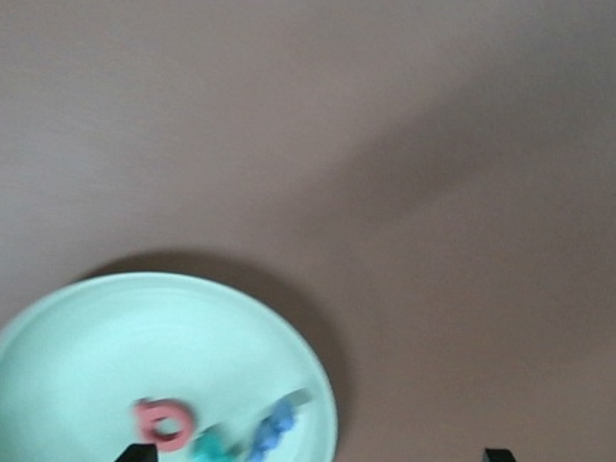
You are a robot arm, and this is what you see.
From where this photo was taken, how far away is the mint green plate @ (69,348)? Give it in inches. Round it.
Close to 13 in.

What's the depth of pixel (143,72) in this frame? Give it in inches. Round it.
11 in or so.

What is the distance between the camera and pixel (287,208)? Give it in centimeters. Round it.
Depth: 31 cm.

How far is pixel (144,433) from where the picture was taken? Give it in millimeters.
334 mm or so.

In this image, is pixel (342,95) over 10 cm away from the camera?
yes

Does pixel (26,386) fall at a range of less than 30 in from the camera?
yes

